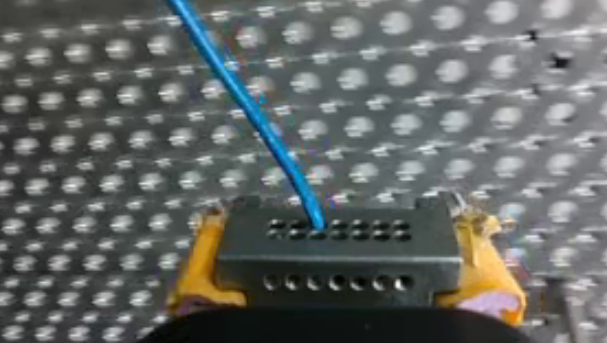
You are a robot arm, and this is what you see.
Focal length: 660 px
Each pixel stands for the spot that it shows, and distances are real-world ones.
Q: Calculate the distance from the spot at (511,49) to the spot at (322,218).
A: 16.6 centimetres
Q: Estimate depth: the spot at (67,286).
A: 33.8 centimetres
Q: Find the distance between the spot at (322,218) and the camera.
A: 12.1 centimetres
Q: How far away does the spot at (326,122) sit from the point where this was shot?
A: 28.2 centimetres
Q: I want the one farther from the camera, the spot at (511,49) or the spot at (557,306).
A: The spot at (557,306)
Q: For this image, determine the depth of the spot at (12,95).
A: 31.5 centimetres
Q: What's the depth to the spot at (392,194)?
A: 29.0 centimetres
